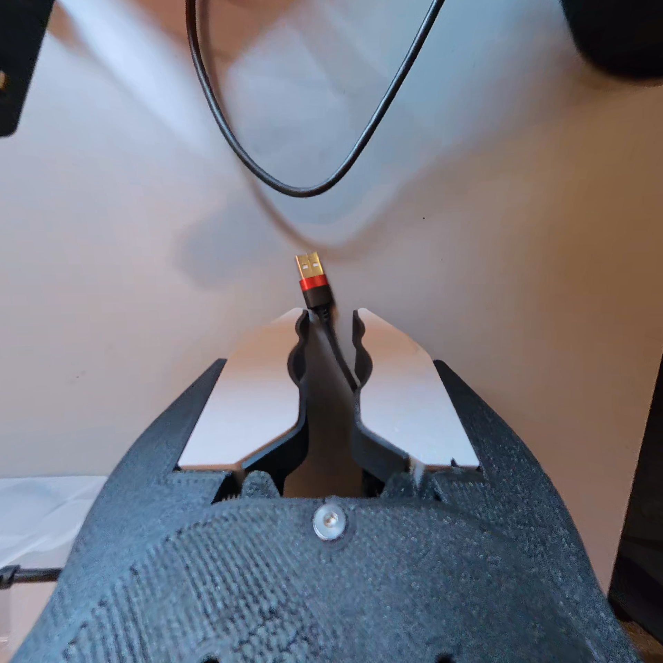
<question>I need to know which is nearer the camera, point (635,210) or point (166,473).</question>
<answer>Point (166,473)</answer>
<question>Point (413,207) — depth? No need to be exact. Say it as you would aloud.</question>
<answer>Fifteen centimetres</answer>
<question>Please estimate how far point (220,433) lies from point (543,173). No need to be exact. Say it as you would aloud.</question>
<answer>Twenty-one centimetres</answer>
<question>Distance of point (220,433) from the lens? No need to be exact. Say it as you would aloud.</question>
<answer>Seven centimetres</answer>
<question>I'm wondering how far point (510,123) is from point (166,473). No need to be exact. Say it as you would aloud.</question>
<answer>Twenty-two centimetres</answer>
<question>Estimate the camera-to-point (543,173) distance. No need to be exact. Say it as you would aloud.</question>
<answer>Sixteen centimetres</answer>
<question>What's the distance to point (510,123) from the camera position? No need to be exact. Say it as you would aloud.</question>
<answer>Sixteen centimetres</answer>
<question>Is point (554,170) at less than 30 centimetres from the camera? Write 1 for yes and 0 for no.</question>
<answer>1</answer>
